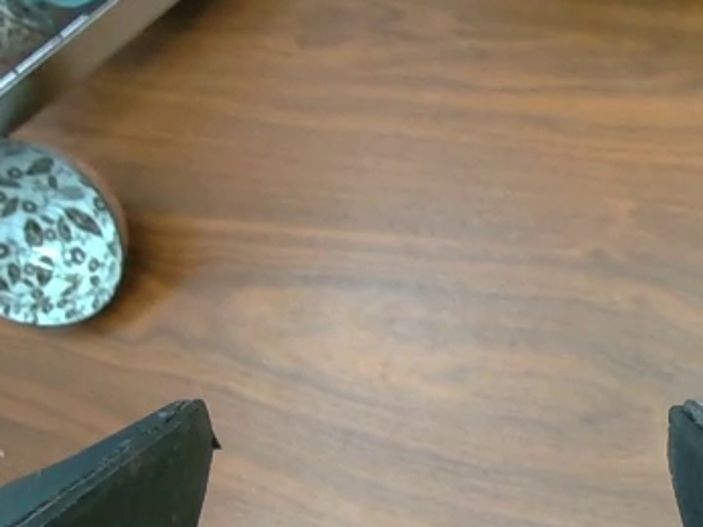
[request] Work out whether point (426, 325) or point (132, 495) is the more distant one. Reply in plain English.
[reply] Point (426, 325) is the more distant one.
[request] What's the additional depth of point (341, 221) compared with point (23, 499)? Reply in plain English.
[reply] It's 369mm farther away.
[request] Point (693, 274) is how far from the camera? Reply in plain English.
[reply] Approximately 371mm.
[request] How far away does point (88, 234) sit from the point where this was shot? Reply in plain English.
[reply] Looks like 533mm.
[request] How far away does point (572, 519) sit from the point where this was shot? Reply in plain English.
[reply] About 360mm.
